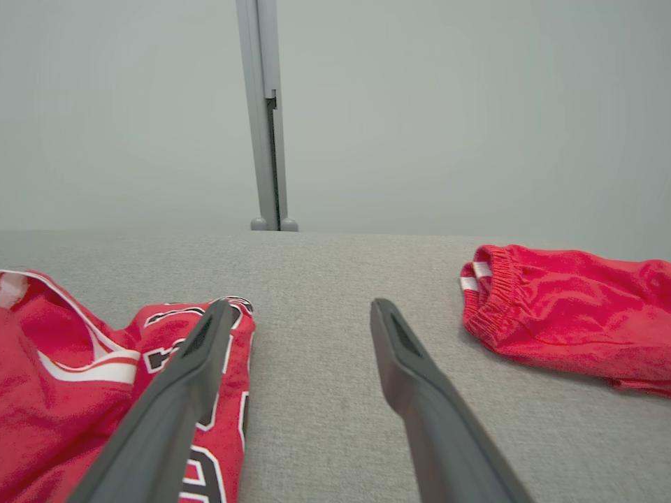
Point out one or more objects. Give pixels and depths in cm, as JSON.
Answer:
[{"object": "jersey", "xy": [58, 378], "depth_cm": 15.7}]

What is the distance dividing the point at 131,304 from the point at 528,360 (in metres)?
0.34

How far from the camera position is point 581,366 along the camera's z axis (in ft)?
0.83

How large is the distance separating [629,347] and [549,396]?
63mm

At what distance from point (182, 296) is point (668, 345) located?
0.37 metres

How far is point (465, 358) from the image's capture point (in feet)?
0.89

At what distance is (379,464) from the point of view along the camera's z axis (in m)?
0.20

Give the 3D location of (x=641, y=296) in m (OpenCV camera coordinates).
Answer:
(0.261, 0.039, 0.315)

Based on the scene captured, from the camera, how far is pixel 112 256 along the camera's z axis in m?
0.39

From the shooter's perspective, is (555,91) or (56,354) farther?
(555,91)

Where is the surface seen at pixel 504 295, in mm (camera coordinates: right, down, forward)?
(127, 33, 274)

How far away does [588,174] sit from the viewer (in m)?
0.71

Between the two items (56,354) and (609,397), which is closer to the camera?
(56,354)

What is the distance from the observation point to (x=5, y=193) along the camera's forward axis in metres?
0.75

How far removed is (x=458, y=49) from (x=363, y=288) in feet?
1.64

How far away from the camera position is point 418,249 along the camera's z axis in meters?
0.42

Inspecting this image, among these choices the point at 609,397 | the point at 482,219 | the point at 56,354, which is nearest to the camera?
the point at 56,354

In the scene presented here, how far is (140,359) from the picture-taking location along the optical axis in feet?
0.60
